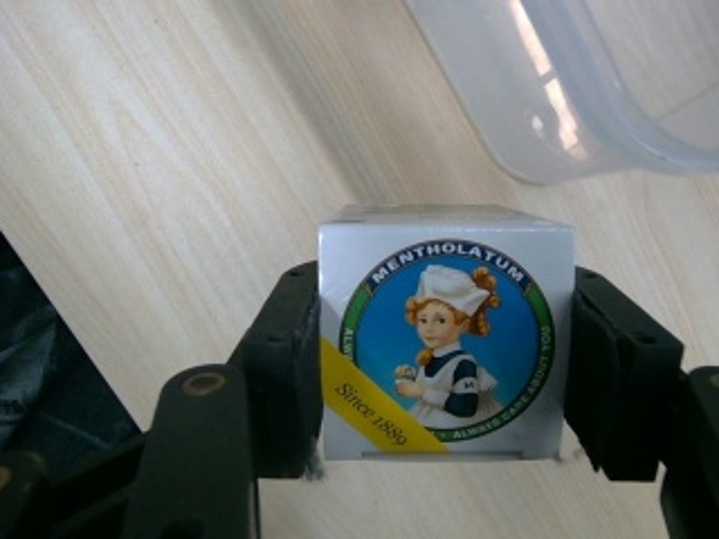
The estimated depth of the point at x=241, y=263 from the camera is 209 mm.
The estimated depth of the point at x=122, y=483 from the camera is 67 mm.
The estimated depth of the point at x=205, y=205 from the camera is 206 mm.
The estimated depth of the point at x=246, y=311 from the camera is 211 mm.
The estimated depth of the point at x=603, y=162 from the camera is 211 mm.
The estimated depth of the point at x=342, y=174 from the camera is 207 mm.
